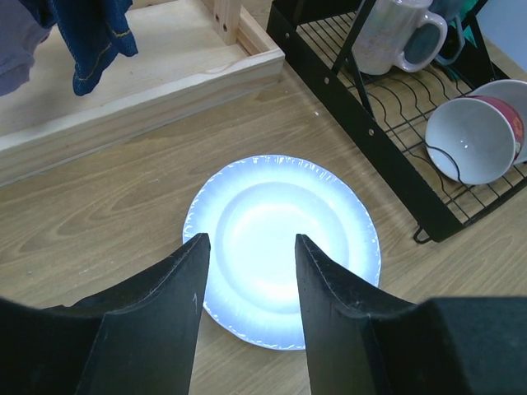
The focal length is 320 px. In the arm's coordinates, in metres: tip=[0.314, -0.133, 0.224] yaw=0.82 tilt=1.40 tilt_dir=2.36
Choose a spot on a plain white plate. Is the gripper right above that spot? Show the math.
Plain white plate: pixel (280, 247)
Where the gripper would land: (226, 311)
Gap right in the image ≈ 0.056 m
Gap up in the image ≈ 0.072 m
Image right, in the arm's axes = (cos(yaw), sin(yaw)) = (cos(0.82), sin(0.82)) = (0.682, 0.731)
Image up, in the arm's axes = (-sin(yaw), cos(yaw)) = (-0.731, 0.682)
Move = gap right * image right + gap up * image up = 0.056 * (0.682, 0.731) + 0.072 * (-0.731, 0.682) = (-0.014, 0.090) m
New position = tip + move = (0.314, -0.133) + (-0.014, 0.090) = (0.300, -0.043) m
Length of the move = sqrt((-0.014)^2 + 0.090^2) = 0.091 m
Lined up (within 0.02 m)? 0.091 >= 0.02, so no
